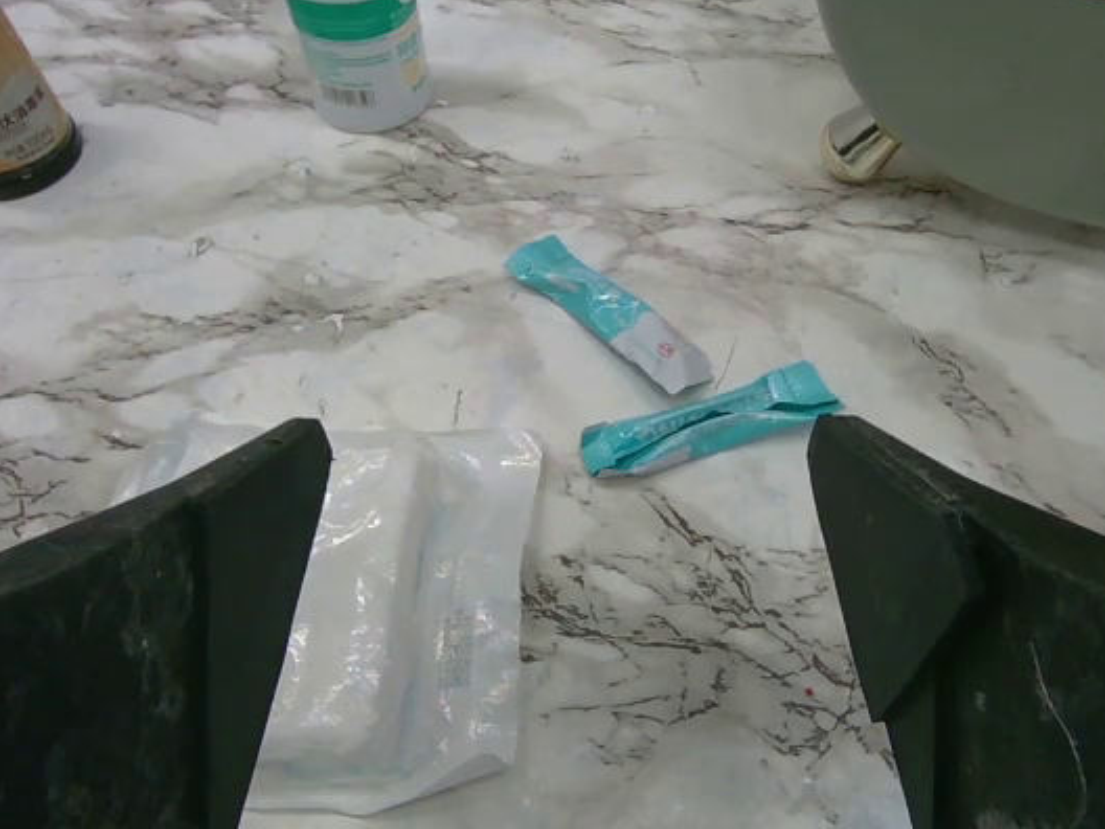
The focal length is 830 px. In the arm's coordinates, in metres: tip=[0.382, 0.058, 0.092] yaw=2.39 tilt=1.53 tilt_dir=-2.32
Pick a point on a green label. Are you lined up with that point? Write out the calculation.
Green label: pixel (329, 21)
Going straight down, the gripper lands at: (563, 589)
Offset right in the picture ≈ -0.081 m
Offset up in the picture ≈ 0.168 m
Picture right, in the arm's axes = (cos(yaw), sin(yaw)) = (cos(2.39), sin(2.39)) = (-0.731, 0.683)
Picture up, in the arm's axes = (-sin(yaw), cos(yaw)) = (-0.683, -0.731)
Move = offset right · picture right + offset up · picture up = -0.081 · (-0.731, 0.683) + 0.168 · (-0.683, -0.731) = (-0.056, -0.178) m
Target = tip + move = (0.382, 0.058) + (-0.056, -0.178) = (0.326, -0.120) m
Distance to move = √((-0.056)² + (-0.178)²) = 0.187 m
Lined up (within 0.02 m)? 0.187 ≥ 0.02, so no
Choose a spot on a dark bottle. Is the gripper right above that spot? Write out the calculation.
Dark bottle: pixel (3, 132)
Going straight down, the gripper lands at: (563, 589)
Offset right in the picture ≈ -0.184 m
Offset up in the picture ≈ 0.136 m
Picture right, in the arm's axes = (cos(yaw), sin(yaw)) = (cos(2.39), sin(2.39)) = (-0.731, 0.683)
Picture up, in the arm's axes = (-sin(yaw), cos(yaw)) = (-0.683, -0.731)
Move = offset right · picture right + offset up · picture up = -0.184 · (-0.731, 0.683) + 0.136 · (-0.683, -0.731) = (0.042, -0.225) m
Target = tip + move = (0.382, 0.058) + (0.042, -0.225) = (0.424, -0.167) m
Distance to move = √(0.042² + (-0.225)²) = 0.229 m
Lined up (within 0.02 m)? 0.229 ≥ 0.02, so no
